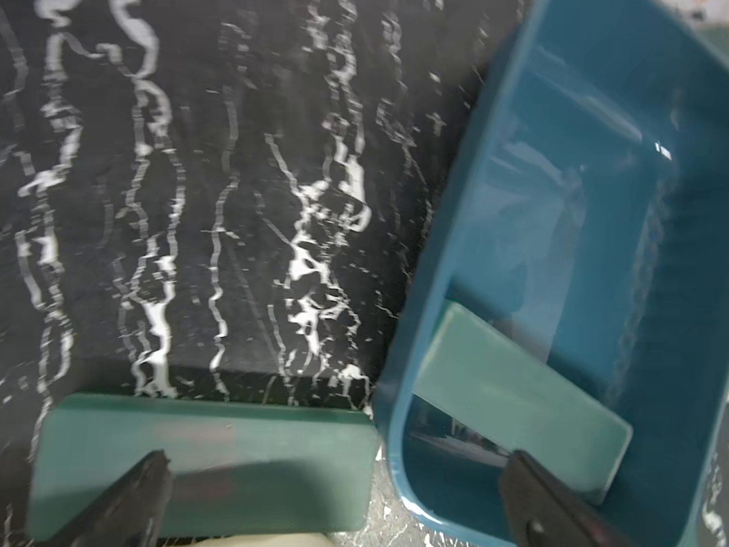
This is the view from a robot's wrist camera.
* **camera depth of the spot at pixel x=614, y=229 (inches):** 13
* **camera depth of the spot at pixel x=574, y=105 (inches):** 12
* **camera depth of the spot at pixel x=200, y=272 (inches):** 9
* **the spot at pixel x=323, y=193/the spot at pixel x=185, y=457 closer to camera:** spot at pixel x=185, y=457
* **the spot at pixel x=308, y=419 z distance from camera (inches):** 9
